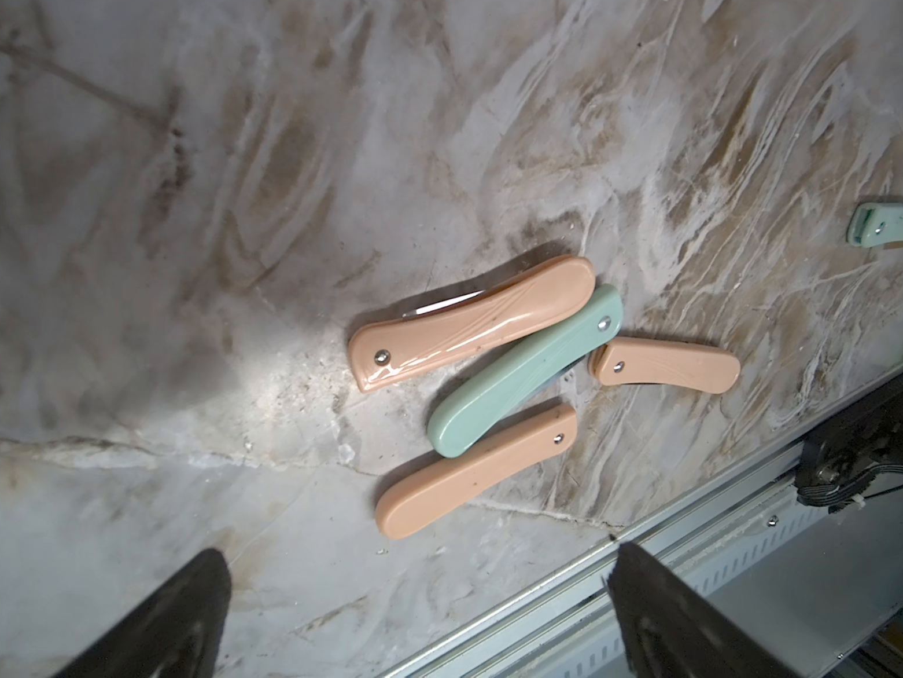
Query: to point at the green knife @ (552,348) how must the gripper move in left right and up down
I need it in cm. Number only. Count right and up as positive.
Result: [5.4, 1.4]
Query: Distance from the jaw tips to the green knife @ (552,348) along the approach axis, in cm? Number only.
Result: 7.9
